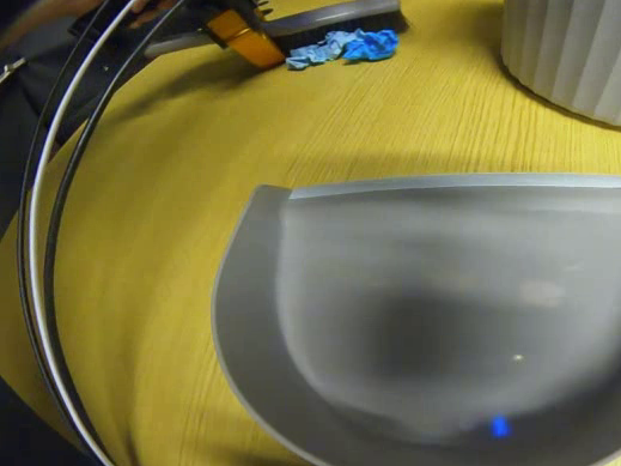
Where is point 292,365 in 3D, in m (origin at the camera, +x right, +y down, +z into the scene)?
(-0.011, 0.065, 0.163)

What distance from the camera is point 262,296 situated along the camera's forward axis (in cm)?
18.1

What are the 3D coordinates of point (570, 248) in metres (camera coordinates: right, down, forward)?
(0.117, 0.005, 0.146)

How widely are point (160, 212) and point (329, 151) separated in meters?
0.139

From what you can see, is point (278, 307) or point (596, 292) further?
point (278, 307)

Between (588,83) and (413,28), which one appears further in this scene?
(413,28)

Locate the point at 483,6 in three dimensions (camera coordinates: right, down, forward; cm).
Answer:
(17.7, -34.7, 38.7)

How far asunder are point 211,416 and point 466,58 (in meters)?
0.360

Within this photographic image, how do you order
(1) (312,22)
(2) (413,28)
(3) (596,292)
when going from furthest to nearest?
(2) (413,28) → (1) (312,22) → (3) (596,292)

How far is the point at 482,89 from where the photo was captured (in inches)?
10.32

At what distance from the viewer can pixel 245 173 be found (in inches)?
10.90

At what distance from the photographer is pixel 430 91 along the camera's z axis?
0.902ft

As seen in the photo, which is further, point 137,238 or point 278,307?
point 137,238

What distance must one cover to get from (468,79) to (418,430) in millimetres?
288

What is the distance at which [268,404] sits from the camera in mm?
129

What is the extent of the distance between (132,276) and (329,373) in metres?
0.177

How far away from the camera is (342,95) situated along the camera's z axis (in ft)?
0.996

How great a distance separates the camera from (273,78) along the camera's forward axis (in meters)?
0.365

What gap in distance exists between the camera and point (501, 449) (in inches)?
4.21

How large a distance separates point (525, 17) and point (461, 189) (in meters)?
0.157

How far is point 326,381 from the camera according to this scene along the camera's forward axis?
0.158 metres

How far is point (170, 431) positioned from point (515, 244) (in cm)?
21.4

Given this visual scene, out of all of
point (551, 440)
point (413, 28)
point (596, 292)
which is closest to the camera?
point (551, 440)
